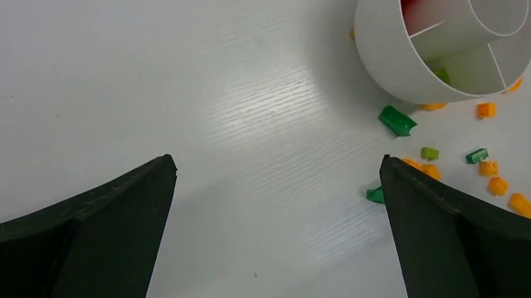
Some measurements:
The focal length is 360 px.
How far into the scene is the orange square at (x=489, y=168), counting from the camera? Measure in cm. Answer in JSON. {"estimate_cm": 39.9}
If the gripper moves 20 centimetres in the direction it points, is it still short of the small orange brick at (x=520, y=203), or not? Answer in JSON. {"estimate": false}
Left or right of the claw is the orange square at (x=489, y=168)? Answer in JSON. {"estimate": "right"}
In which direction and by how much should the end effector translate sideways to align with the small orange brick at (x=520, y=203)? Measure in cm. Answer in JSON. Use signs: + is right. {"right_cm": 27.1}
